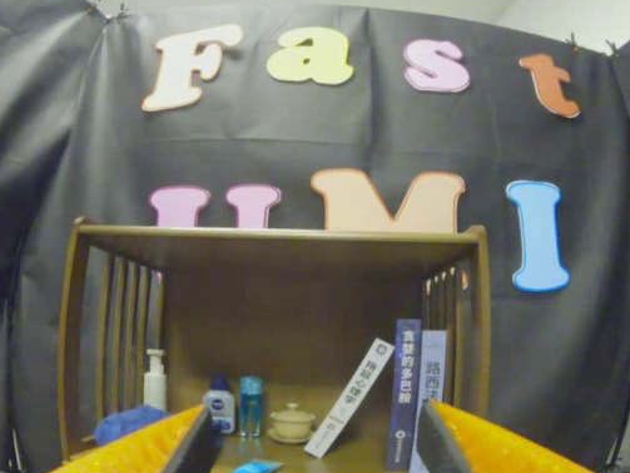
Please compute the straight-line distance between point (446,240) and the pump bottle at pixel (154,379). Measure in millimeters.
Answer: 569 millimeters
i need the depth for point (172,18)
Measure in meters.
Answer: 1.18 meters
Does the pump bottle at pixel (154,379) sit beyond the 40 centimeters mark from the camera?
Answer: yes
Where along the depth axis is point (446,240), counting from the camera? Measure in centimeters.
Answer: 49 centimeters
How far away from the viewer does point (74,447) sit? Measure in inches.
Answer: 17 inches
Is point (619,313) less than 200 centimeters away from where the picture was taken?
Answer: yes
